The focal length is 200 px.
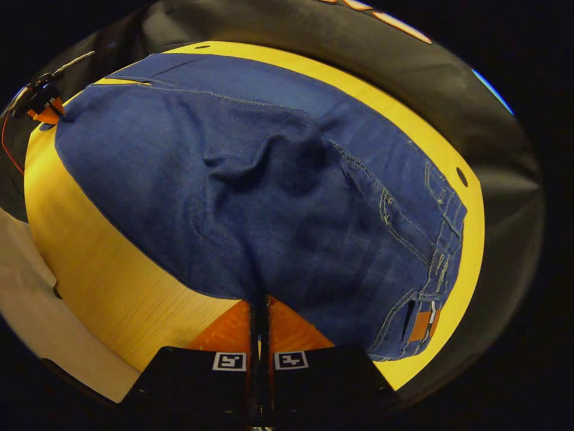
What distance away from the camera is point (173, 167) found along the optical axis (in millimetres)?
158

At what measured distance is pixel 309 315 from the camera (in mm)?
135

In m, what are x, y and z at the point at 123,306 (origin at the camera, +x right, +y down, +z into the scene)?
(-0.156, 0.103, 0.115)

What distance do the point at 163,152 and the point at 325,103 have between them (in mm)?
207

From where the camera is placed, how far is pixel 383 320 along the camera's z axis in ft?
0.440

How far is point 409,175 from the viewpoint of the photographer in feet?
0.634

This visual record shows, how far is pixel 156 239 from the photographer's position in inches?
5.47

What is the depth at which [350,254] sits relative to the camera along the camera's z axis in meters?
0.152

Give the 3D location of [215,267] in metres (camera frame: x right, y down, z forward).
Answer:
(-0.055, 0.046, 0.137)

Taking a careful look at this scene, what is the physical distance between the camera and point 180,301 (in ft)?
0.430

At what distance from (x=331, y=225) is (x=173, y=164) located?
161mm

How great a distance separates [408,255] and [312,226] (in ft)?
0.351

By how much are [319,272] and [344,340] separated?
0.252ft

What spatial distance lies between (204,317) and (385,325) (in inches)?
6.47

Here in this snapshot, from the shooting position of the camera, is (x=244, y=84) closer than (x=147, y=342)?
No

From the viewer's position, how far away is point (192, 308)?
5.16 inches

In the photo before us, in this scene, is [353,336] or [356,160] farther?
[356,160]

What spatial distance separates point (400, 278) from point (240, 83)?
32.1 cm

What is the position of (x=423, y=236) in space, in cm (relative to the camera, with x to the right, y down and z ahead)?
(14.6, 2.3, 16.5)

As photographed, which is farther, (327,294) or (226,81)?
(226,81)

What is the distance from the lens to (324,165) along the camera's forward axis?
0.171 meters
